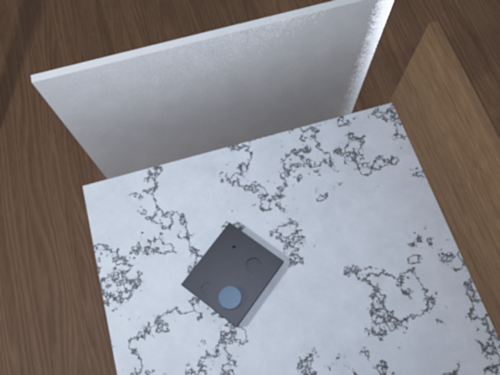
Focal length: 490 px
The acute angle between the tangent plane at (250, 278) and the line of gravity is 90 deg.
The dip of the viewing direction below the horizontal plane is 70 deg.
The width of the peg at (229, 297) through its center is 5.2 cm.
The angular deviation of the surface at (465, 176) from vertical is 0 deg.
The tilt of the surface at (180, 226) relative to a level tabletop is 0 deg.
